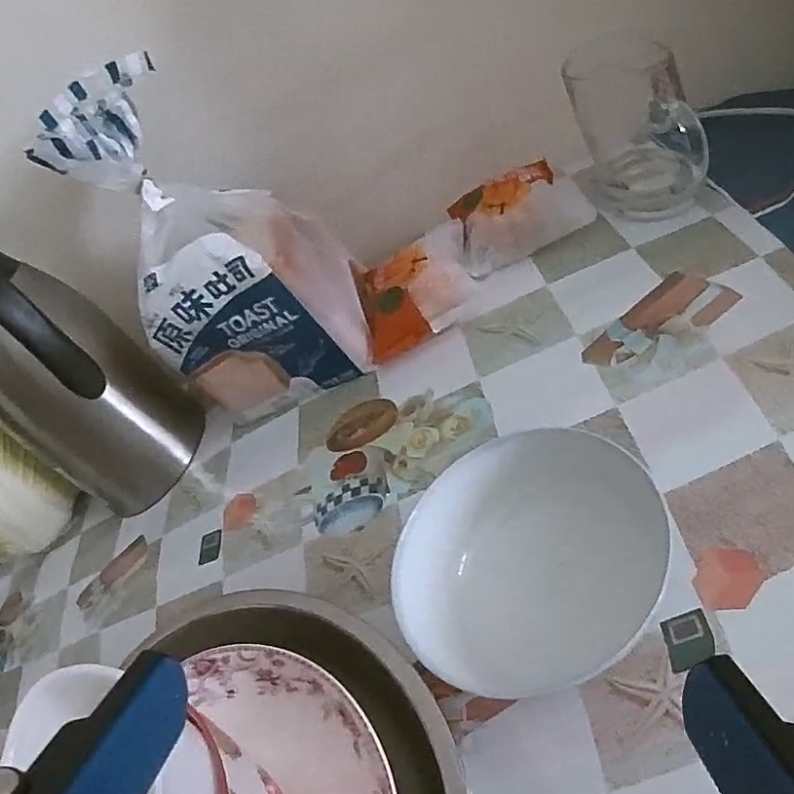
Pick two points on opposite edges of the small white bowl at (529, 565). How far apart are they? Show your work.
Physical size ≈ 11.4 cm
Opposite edges: (408, 641), (655, 487)
Size in pixels = √((655 - 408)² + (641 - 487)²) = 291 px
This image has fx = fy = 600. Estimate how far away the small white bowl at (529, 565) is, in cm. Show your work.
Distance from the camera = focal length · physical size / size in pixels = 600 · 11.4 / 291 = 23.5 cm
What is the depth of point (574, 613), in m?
0.241
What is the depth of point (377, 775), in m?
0.212
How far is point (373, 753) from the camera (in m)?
0.211
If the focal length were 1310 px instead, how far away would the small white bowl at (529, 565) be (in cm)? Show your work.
Distance from the camera = focal length · physical size / size in pixels = 1310 · 11.4 / 291 = 51.3 cm
